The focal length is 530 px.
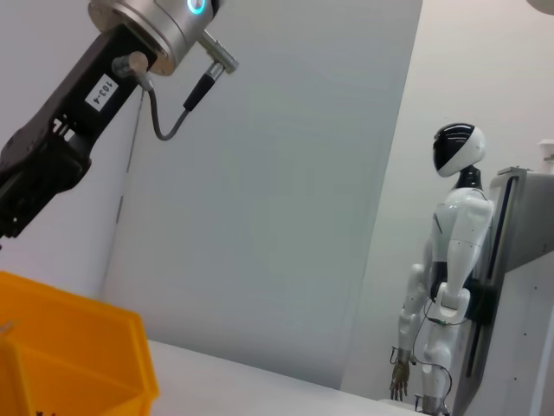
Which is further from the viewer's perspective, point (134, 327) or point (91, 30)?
point (91, 30)

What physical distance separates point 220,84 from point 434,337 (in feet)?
4.365

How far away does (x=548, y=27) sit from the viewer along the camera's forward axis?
2634mm

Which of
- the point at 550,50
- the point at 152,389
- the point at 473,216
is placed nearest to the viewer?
the point at 152,389

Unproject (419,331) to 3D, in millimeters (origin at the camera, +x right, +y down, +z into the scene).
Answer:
(597, 488, 2139)

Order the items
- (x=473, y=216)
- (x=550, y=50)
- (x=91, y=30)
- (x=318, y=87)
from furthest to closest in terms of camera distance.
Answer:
(x=550, y=50)
(x=473, y=216)
(x=318, y=87)
(x=91, y=30)

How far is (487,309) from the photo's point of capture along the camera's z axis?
1899mm

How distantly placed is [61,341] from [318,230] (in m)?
0.419

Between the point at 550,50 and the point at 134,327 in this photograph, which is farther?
the point at 550,50

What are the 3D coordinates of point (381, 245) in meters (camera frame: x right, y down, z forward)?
(0.541, 0.174, 2.593)

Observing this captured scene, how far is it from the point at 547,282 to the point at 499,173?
1.398 feet

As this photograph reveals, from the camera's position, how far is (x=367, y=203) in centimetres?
79.1

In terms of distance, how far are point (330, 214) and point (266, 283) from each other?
145mm

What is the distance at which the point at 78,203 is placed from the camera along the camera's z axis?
2.360ft

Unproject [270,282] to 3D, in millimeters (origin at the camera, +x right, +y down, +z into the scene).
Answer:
(-1, 112, 811)

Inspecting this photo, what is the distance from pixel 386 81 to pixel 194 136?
0.997 feet

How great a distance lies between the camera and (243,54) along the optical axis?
0.815 metres

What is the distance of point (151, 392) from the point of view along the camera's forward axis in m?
0.460

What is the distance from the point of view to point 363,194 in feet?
2.595

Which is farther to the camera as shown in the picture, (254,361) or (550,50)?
(550,50)

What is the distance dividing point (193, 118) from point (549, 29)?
96.96 inches

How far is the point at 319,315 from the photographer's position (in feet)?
2.630

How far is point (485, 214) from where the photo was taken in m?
1.761
